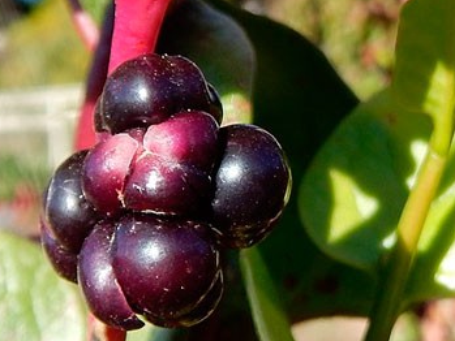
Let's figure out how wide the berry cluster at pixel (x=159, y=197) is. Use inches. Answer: I'd say 0.6in.
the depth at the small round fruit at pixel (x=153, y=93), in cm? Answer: The camera is 9.3cm from the small round fruit at pixel (x=153, y=93).
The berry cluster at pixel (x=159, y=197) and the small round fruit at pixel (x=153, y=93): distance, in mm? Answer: I'd say 7mm.
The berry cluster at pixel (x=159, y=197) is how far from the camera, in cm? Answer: Approximately 9.1cm.
